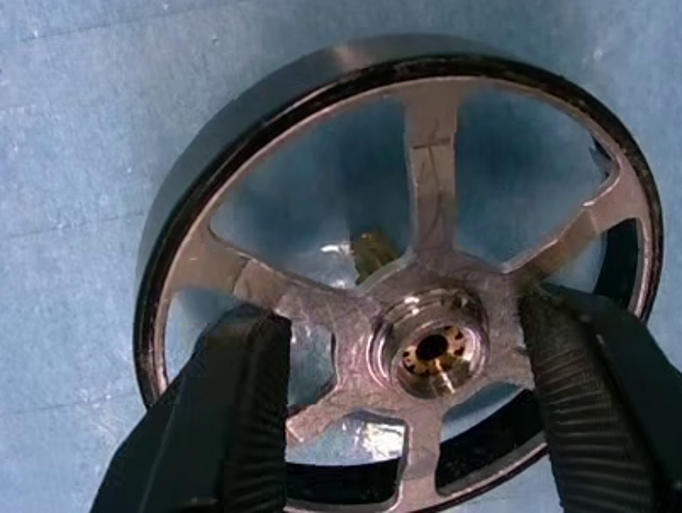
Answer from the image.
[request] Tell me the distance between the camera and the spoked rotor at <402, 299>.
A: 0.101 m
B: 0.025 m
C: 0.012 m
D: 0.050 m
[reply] A: 0.101 m
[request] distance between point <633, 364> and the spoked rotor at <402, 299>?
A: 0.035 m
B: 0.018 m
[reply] A: 0.035 m
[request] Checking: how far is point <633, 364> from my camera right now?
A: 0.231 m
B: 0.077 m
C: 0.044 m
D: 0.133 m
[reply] B: 0.077 m
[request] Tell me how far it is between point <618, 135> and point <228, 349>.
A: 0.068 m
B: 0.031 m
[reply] A: 0.068 m
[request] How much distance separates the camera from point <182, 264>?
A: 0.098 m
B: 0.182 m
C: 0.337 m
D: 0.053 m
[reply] A: 0.098 m
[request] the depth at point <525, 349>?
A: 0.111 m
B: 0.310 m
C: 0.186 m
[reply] A: 0.111 m
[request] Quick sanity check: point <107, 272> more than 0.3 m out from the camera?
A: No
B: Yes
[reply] A: No
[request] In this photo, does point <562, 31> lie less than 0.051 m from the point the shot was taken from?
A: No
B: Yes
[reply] A: No
